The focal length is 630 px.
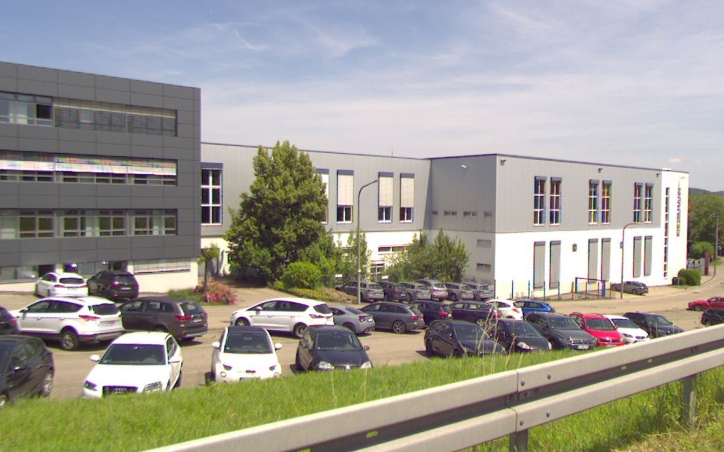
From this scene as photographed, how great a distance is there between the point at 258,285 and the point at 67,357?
30.2m

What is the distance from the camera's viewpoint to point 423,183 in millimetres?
70993

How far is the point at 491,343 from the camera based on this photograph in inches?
863

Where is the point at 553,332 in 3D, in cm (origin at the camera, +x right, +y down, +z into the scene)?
(807, 431, 2592)

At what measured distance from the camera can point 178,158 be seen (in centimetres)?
4384

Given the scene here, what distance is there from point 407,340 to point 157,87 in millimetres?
25168

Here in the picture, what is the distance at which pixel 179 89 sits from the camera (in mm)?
43699

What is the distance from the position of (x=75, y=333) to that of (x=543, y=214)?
56.4m

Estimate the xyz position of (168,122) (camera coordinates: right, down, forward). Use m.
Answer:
(-14.27, -7.40, 47.86)

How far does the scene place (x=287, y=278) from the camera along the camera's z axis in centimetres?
4803

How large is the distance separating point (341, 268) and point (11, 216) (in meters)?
23.4

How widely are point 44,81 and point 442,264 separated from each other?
35037 mm

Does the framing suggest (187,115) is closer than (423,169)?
Yes

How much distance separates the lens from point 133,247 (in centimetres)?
4223

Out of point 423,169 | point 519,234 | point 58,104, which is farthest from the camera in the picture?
point 423,169

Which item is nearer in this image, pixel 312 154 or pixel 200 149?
pixel 200 149

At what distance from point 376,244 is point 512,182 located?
15.7 meters

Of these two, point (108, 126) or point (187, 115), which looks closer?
point (187, 115)

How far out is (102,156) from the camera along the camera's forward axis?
4103cm

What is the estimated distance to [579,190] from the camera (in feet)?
240

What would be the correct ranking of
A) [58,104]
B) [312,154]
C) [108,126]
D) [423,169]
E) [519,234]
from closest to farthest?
[58,104], [108,126], [312,154], [519,234], [423,169]

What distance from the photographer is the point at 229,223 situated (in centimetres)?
5682

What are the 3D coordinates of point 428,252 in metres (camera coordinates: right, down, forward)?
(6.11, 2.29, 57.15)
